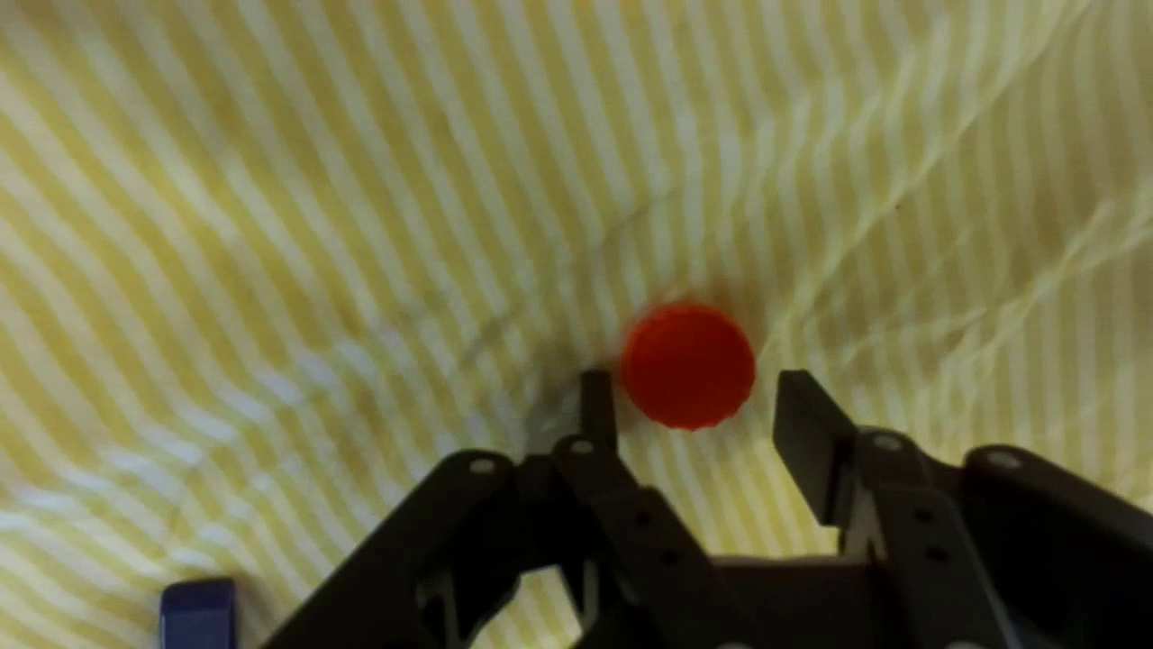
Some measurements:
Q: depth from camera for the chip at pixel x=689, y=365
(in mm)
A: It's about 157 millimetres away.
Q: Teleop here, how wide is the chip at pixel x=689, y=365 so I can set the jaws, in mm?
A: Looks like 33 millimetres.
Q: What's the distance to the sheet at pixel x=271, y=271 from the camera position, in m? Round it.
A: The camera is 0.13 metres from the sheet at pixel x=271, y=271.
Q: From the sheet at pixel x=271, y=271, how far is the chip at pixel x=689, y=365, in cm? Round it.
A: My estimate is 9 centimetres.
